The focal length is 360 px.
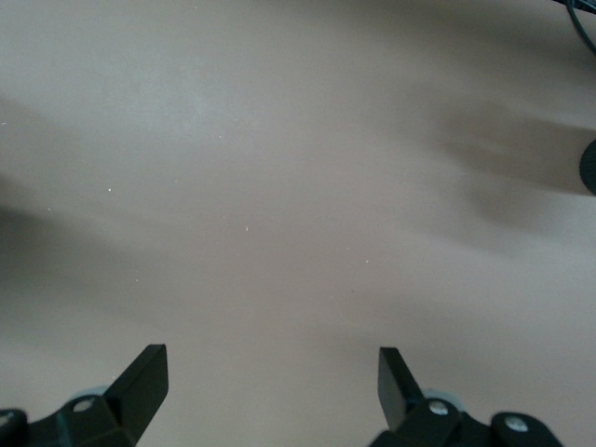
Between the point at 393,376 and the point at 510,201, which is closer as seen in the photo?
the point at 393,376

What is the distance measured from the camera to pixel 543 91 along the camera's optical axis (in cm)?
52.8

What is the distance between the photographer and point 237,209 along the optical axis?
0.556 meters

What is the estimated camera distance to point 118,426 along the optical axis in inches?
4.39

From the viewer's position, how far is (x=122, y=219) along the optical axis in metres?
0.562

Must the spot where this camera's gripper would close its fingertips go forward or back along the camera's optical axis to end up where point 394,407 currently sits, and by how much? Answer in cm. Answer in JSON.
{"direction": "back", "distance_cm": 4.0}

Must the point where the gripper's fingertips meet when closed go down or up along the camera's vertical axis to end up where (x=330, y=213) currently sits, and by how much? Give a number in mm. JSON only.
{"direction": "up", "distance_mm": 77}

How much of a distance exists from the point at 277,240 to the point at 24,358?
0.465 m

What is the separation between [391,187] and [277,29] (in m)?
0.290

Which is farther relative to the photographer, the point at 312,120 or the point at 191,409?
the point at 191,409

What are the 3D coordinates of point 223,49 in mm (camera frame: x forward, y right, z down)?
(532, -113, -260)

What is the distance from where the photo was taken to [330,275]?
564 millimetres

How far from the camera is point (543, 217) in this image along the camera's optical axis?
1.793 feet

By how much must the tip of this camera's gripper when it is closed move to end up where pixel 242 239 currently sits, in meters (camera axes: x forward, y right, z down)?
(0.397, -0.079, -0.037)

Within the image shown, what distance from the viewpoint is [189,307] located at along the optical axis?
0.575 meters

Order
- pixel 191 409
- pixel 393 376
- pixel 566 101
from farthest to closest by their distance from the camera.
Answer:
pixel 191 409 > pixel 566 101 > pixel 393 376

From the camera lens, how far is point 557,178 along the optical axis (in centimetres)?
54.0

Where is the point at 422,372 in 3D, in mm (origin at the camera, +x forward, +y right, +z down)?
(577, 197, 239)

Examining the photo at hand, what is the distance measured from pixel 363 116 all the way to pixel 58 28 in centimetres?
47.5

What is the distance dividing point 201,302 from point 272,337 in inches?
4.98

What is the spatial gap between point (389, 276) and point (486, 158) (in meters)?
0.230

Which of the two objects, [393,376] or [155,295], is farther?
[155,295]

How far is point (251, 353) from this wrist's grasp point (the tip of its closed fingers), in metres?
0.448

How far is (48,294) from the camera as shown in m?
0.578

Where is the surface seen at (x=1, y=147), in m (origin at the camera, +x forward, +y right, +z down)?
(0.554, -0.463, -0.120)

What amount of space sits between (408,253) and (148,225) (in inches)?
16.02

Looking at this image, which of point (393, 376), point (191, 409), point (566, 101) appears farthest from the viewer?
point (191, 409)
